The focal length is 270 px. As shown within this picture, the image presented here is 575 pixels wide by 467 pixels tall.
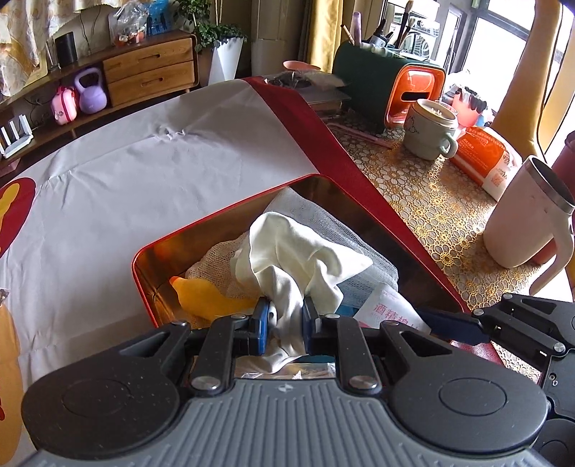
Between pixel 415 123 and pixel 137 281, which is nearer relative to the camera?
pixel 137 281

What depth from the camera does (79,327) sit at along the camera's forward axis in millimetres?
177

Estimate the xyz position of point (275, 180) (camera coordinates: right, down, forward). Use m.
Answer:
(-0.010, -0.068, 0.307)

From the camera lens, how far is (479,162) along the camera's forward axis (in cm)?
34.1

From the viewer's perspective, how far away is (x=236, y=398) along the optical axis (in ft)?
0.169

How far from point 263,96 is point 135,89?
1.195 meters

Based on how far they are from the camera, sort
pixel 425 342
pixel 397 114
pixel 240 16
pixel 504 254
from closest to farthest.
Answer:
pixel 425 342 → pixel 504 254 → pixel 397 114 → pixel 240 16

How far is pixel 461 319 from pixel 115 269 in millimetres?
277

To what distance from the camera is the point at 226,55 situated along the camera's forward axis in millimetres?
1220

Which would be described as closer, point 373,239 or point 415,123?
point 373,239

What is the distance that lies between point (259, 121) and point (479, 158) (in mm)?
352

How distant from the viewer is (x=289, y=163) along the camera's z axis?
0.320 m

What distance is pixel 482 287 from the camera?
0.777 feet

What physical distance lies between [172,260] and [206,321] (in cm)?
5.3

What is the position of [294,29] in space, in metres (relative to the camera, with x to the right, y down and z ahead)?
(0.053, -1.163, 1.161)

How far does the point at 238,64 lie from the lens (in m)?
1.429

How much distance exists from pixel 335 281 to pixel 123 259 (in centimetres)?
20.2

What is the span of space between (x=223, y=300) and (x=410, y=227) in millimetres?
220

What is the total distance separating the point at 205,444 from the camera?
0.038 metres

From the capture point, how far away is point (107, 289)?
204mm

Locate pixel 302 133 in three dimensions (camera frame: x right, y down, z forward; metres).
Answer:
(0.023, -0.133, 0.323)

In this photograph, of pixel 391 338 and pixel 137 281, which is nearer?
pixel 391 338

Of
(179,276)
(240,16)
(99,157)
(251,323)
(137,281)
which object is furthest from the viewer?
(240,16)
